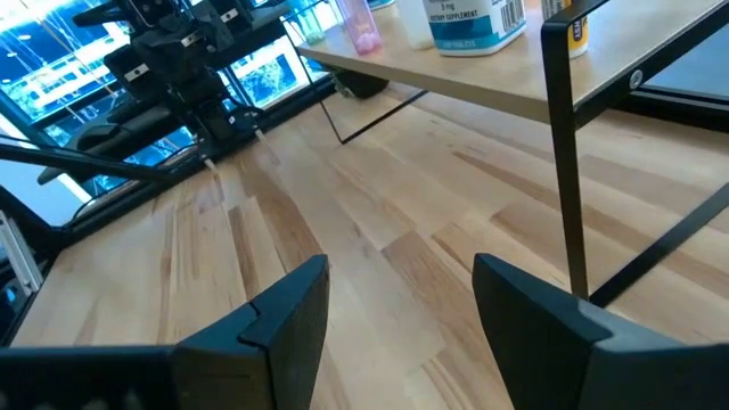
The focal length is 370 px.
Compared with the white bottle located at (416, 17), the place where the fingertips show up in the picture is lower.
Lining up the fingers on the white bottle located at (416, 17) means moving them 2.0 cm to the right and 8.9 cm up.
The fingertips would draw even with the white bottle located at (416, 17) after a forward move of 18.9 cm.
